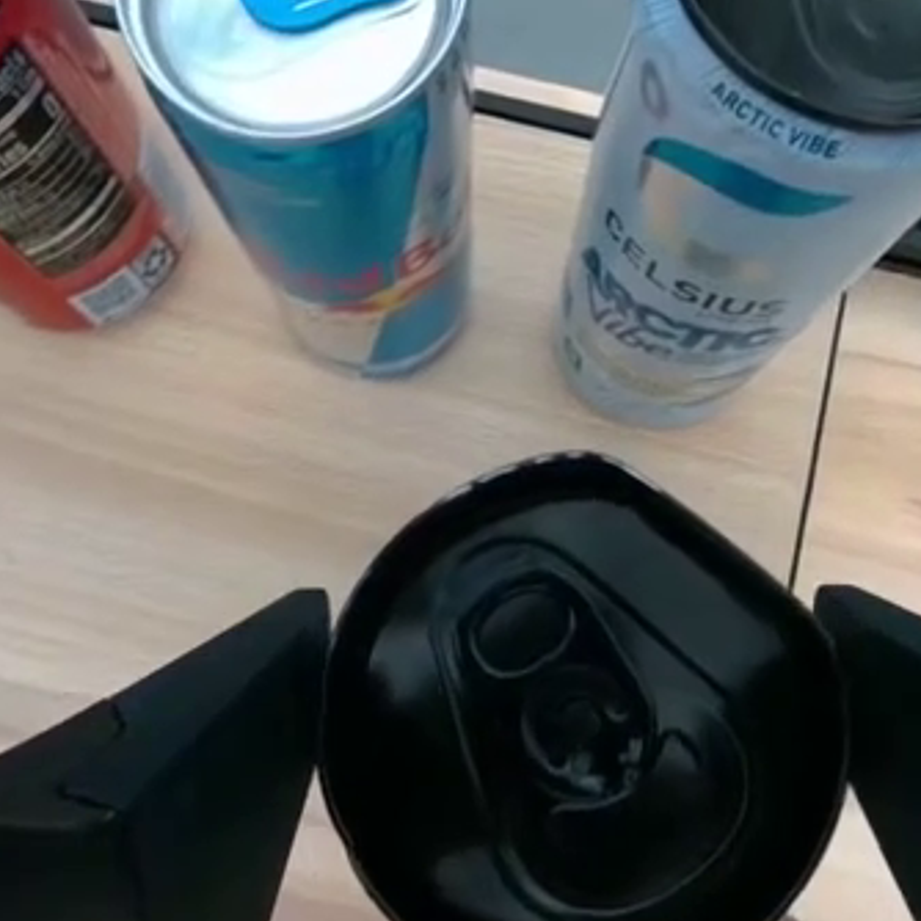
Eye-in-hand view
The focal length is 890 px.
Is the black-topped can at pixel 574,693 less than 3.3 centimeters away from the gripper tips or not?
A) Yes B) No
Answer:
A
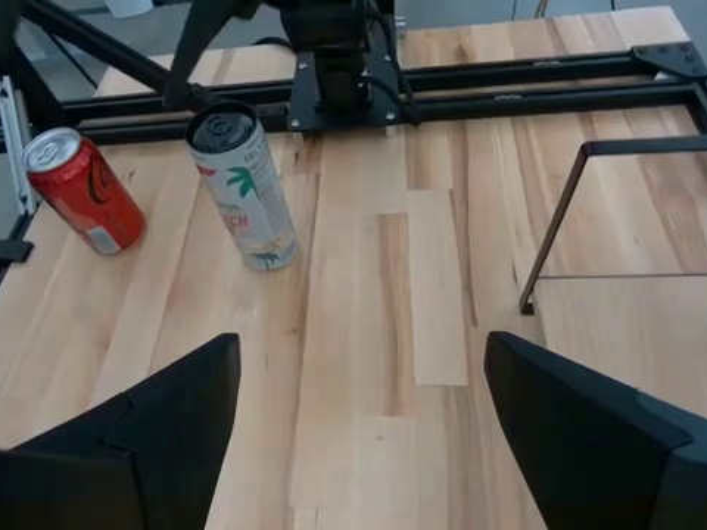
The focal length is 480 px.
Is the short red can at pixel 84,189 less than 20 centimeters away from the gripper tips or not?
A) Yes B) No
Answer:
B
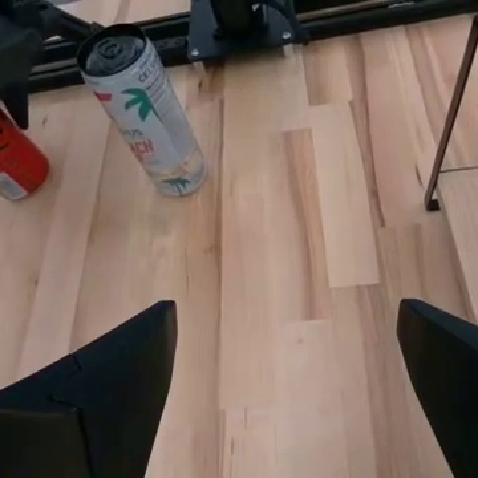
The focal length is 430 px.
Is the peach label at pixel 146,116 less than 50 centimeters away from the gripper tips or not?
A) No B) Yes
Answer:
B
